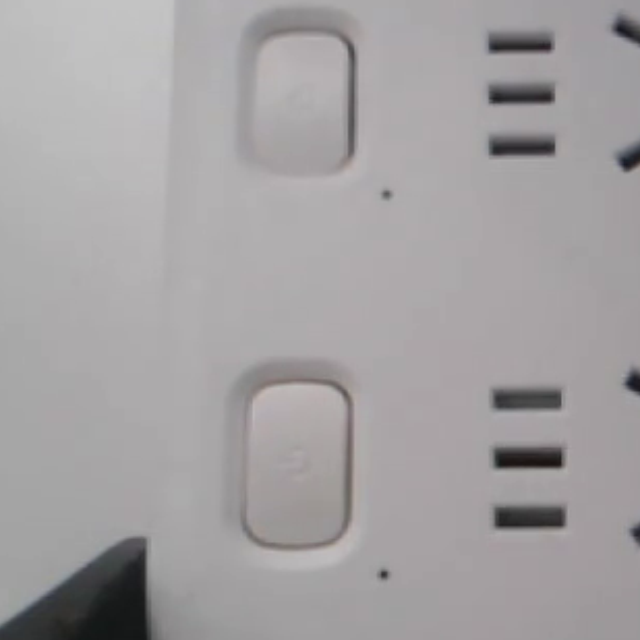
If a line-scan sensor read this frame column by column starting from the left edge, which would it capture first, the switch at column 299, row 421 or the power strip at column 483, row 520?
The switch.
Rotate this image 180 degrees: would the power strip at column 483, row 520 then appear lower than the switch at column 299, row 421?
No.
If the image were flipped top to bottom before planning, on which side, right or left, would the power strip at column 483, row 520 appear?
Right.
